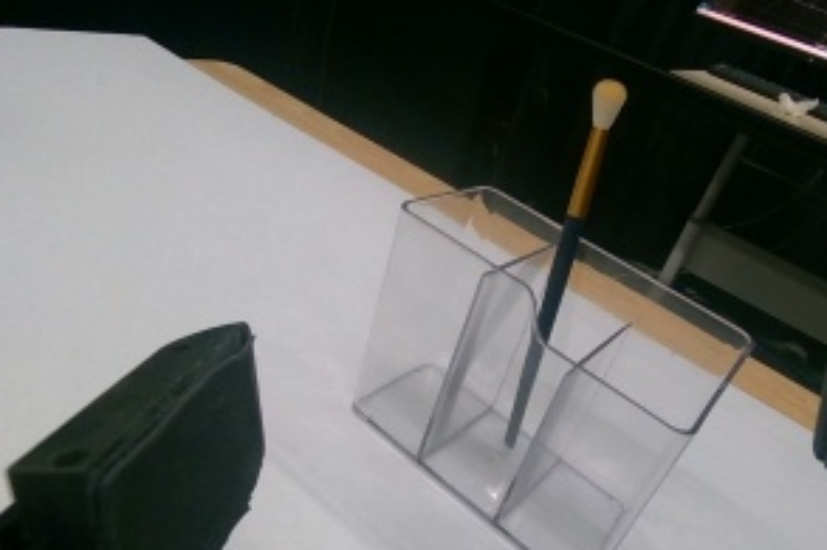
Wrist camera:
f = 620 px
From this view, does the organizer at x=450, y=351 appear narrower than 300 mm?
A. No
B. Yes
B
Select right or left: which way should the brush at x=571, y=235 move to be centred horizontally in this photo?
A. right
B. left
B
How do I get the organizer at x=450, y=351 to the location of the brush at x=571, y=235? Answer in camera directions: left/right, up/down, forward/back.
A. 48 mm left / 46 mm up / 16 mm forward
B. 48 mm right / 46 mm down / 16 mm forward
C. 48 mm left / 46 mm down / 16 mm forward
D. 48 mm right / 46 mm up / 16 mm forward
D
